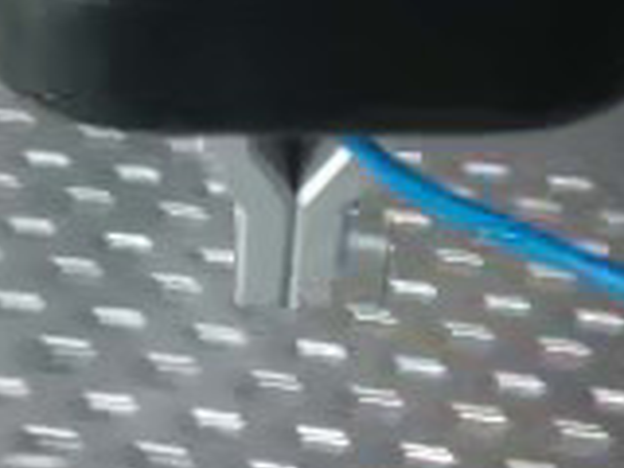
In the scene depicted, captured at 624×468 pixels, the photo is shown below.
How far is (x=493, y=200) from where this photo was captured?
0.28 m

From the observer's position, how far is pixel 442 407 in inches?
9.22

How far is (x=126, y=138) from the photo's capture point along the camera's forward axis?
0.26 metres

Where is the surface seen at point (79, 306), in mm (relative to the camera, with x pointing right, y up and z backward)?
(-46, -14, -231)

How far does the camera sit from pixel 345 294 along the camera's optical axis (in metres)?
0.25

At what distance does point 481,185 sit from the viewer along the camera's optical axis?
278 millimetres

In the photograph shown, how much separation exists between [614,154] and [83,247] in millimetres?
134

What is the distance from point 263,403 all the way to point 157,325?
26 millimetres

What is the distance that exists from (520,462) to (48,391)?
0.295ft

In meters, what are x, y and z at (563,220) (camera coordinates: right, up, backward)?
(0.057, 0.003, -0.277)

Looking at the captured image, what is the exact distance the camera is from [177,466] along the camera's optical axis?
21.2 cm

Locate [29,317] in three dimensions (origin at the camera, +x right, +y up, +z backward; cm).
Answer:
(-5.5, -1.6, -22.6)

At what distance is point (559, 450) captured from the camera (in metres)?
0.23

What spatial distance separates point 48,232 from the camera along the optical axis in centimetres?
24.2

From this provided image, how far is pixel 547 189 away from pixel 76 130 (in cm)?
11.0

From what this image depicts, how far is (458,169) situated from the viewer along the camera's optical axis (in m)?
0.28

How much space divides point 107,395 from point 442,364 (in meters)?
0.07
